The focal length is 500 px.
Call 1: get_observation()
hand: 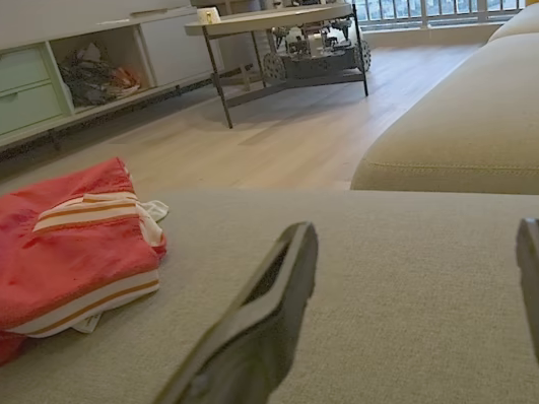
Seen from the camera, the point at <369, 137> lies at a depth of six feet.
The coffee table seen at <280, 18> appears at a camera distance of seven feet.
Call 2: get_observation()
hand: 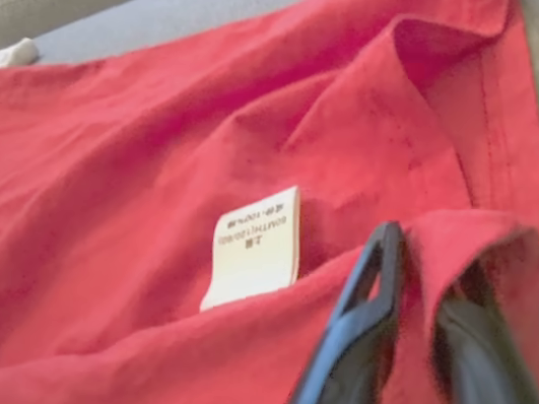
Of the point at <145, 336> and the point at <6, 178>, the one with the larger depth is the point at <6, 178>.
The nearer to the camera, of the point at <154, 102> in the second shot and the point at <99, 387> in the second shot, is the point at <99, 387> in the second shot.
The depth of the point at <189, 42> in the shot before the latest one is ten feet.
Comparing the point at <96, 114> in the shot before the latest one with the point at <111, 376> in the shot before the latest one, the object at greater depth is the point at <96, 114> in the shot before the latest one.
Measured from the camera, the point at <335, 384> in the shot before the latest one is one foot away.
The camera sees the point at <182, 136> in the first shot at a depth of eight feet.
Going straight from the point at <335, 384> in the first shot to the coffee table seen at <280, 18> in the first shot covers seven feet.
